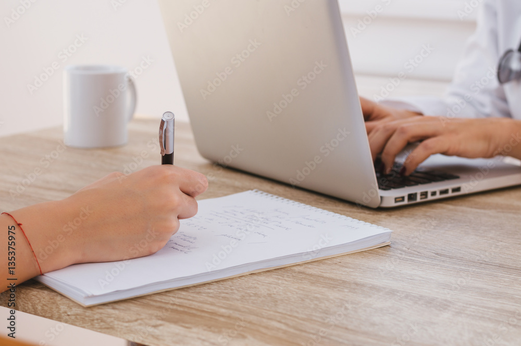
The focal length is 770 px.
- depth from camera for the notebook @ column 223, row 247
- 67.7 centimeters
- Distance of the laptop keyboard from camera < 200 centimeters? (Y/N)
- Y
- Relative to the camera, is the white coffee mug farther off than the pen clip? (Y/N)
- Y
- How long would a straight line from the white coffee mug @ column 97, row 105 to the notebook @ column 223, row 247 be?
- 45.6 centimeters
